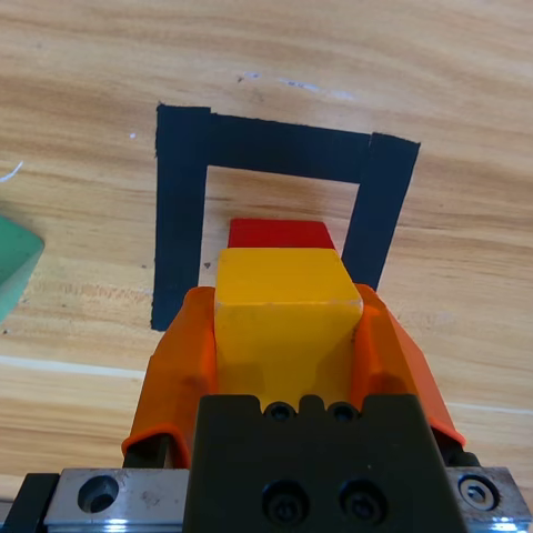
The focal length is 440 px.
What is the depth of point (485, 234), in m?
0.189
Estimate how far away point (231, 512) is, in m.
0.062
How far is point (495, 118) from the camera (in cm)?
16.7
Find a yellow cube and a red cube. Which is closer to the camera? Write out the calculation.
Yellow cube: pixel (287, 317), depth: about 12.0 cm
Red cube: pixel (281, 233), depth: about 17.1 cm
Depths: 12.0 < 17.1
Closer: yellow cube
